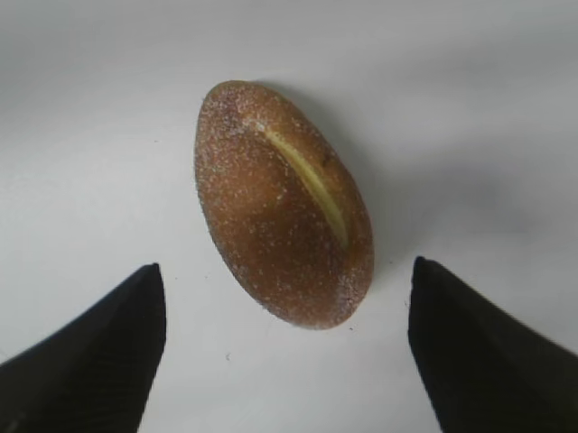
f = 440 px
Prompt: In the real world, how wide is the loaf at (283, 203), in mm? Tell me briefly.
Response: The estimated width of the loaf at (283, 203) is 59 mm.

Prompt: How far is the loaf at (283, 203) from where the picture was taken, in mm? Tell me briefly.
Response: From the lens, the loaf at (283, 203) is about 163 mm away.

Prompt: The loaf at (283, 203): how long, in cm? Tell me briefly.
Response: The longest visible dimension of the loaf at (283, 203) is 11.3 cm.

